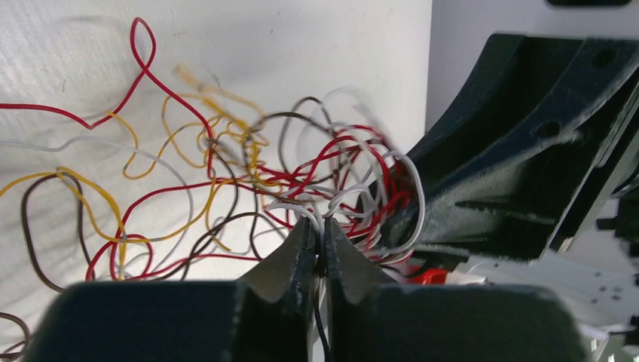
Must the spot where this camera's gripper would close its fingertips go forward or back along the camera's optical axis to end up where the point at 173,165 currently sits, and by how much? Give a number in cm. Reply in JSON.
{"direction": "forward", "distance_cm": 7.1}

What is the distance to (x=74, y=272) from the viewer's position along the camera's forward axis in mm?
182

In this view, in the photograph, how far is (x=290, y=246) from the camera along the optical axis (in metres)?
0.102

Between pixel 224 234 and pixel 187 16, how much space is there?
0.164 m

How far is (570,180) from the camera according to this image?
0.470ft

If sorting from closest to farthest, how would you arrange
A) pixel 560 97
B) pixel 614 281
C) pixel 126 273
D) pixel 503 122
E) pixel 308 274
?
1. pixel 308 274
2. pixel 560 97
3. pixel 503 122
4. pixel 126 273
5. pixel 614 281

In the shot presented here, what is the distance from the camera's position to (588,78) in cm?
12.9

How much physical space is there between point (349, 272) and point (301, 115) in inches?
10.41

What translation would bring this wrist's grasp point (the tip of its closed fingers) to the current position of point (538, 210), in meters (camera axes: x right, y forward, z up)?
(0.103, 0.002, 0.007)

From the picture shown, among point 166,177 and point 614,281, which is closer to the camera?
point 166,177

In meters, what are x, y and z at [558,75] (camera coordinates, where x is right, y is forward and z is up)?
(0.106, 0.144, 0.049)

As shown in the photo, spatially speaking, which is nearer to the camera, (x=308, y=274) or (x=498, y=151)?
(x=308, y=274)

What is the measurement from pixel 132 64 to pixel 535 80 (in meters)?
0.215

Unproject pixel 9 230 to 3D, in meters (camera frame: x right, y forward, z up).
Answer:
(-0.151, 0.155, -0.022)

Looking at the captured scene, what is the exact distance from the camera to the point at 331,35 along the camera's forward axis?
1.130 ft

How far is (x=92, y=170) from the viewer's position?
17.9 centimetres

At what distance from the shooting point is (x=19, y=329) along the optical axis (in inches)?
6.54

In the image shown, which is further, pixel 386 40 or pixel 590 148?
pixel 386 40

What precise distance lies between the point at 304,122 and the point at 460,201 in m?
0.219

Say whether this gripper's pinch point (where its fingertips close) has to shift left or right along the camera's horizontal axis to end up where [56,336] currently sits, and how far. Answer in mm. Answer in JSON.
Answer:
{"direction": "left", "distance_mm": 22}

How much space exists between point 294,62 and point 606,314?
17.40 inches

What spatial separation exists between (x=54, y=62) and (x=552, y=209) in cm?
24.7

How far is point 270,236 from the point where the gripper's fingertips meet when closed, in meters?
0.188

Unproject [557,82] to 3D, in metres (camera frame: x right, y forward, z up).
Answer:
(0.100, 0.137, 0.044)

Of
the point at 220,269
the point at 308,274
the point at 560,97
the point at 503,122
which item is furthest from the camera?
the point at 220,269

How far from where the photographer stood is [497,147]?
140 mm

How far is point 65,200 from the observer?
6.75 inches
